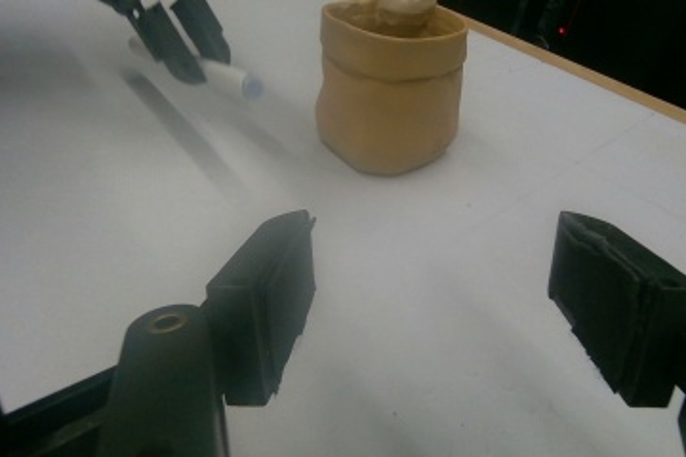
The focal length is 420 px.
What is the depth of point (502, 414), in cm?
14.5
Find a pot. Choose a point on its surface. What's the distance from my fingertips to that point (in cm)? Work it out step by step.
Where the fingertips would meet: pixel (432, 252), depth ~ 11.2 cm
Pot: pixel (393, 90), depth ~ 20.1 cm
Ahead = object depth - fingertip depth = 20.1 - 11.2 = 8.9 cm
Right of the fingertips ~ -1.2 cm
Down from the fingertips ~ -7.3 cm
Distance = sqrt(ahead**2 + right**2 + down**2) = sqrt(8.9**2 + (-1.2)**2 + (-7.3)**2) = 11.6 cm
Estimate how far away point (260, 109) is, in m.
0.274
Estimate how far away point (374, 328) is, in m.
0.163
